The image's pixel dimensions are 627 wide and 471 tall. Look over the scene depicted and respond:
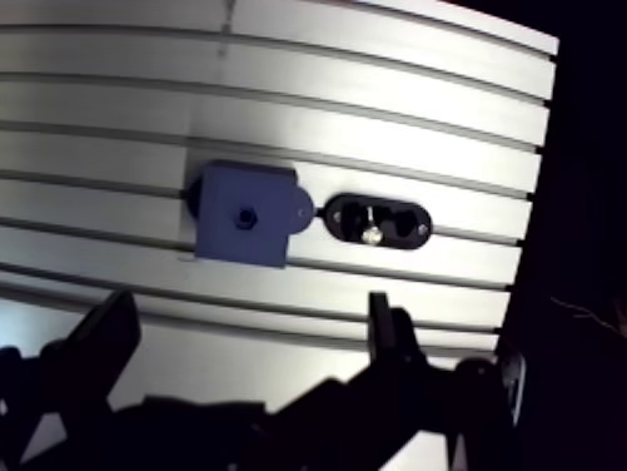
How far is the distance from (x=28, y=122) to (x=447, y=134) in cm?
41.6

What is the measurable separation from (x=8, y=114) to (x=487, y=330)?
0.560 m

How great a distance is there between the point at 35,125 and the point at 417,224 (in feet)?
1.270

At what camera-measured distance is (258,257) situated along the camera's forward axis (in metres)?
0.384

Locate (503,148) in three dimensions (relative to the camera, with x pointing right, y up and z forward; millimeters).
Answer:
(189, 88, 448)

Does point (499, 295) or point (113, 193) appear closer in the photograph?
point (113, 193)

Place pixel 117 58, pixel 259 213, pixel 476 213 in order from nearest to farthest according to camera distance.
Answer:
pixel 259 213, pixel 117 58, pixel 476 213

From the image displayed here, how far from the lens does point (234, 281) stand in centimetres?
46.1

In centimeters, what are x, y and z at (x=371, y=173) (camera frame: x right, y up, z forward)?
(5.4, 5.8, 44.6)

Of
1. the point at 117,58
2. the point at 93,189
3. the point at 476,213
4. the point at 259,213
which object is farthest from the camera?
the point at 476,213

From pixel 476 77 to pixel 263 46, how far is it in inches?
8.08

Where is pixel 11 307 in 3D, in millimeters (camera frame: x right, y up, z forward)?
(-324, -74, 436)

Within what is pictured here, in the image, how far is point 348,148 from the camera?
440mm

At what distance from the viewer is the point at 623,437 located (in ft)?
5.766

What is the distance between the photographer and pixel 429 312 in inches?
18.88

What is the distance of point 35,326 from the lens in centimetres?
44.3

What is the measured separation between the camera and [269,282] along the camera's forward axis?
46.3 cm

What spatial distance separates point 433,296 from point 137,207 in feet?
1.006

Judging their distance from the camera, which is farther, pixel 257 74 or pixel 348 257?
pixel 348 257

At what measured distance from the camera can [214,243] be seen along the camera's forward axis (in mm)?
378

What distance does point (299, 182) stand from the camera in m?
0.444

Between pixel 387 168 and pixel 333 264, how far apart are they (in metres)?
0.107

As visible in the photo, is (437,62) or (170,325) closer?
(437,62)
